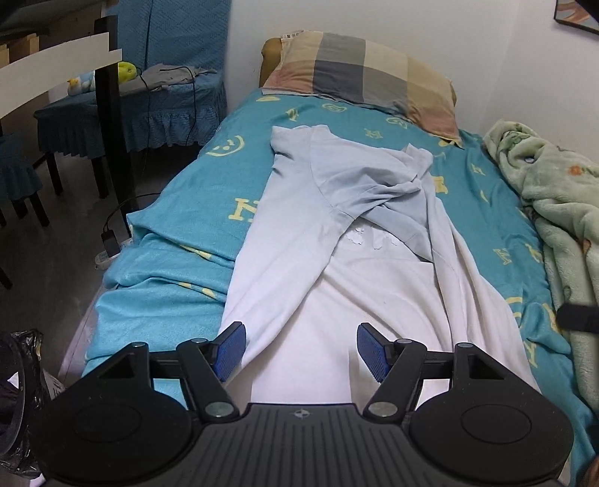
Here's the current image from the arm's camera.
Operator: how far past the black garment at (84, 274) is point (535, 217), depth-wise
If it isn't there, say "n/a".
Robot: n/a
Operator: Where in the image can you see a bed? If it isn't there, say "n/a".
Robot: (179, 209)
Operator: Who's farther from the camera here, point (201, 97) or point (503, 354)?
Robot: Point (201, 97).
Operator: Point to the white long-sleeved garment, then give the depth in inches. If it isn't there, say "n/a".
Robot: (337, 284), 9.4 inches
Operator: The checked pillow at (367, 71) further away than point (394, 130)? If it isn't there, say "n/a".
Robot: Yes.
